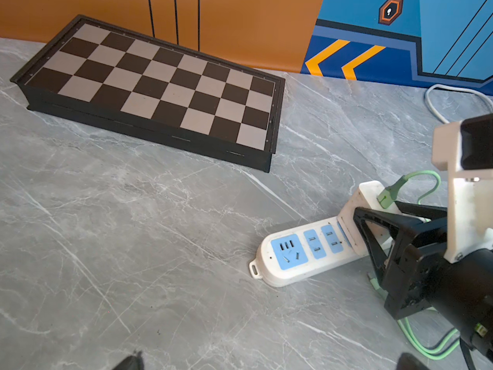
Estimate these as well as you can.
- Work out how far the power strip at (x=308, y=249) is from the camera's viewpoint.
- About 291mm.
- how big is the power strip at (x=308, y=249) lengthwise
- About 118mm.
